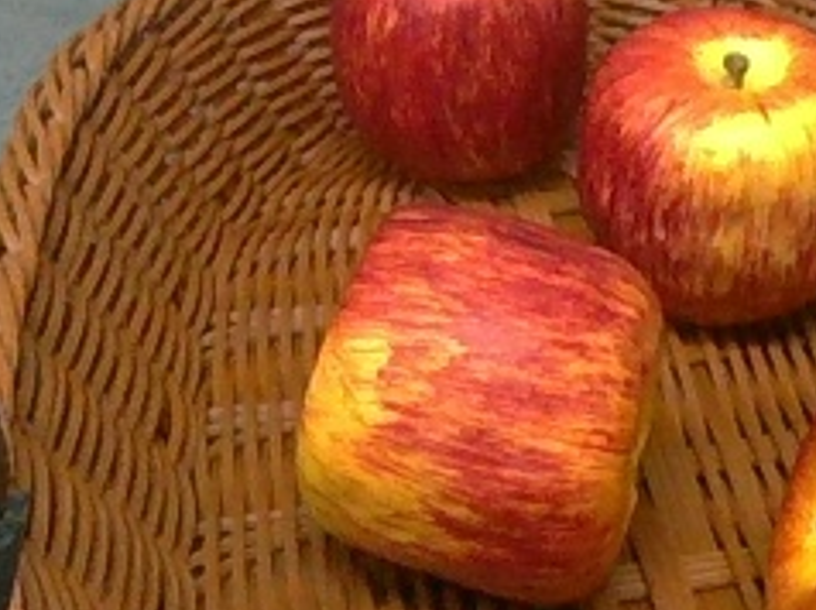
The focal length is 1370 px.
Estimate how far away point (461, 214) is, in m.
0.249
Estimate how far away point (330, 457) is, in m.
0.230
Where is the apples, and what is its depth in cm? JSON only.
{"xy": [481, 399], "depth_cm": 22.3}
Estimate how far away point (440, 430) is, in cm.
22.2
